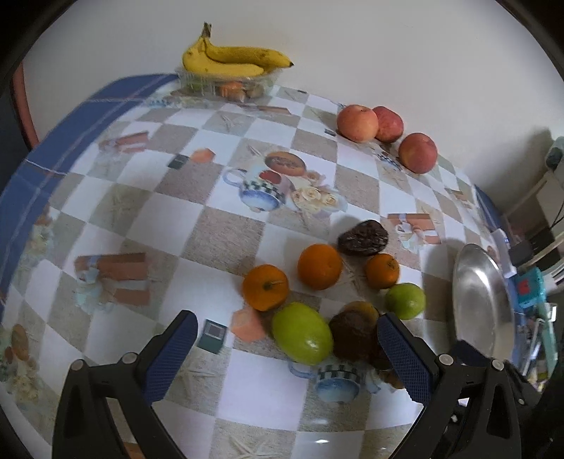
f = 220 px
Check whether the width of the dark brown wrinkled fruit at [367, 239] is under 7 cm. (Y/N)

Y.

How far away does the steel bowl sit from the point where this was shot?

25.0 cm.

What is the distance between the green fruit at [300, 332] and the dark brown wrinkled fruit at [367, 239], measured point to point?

11.6 cm.

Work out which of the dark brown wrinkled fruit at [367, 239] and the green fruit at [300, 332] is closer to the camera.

The green fruit.

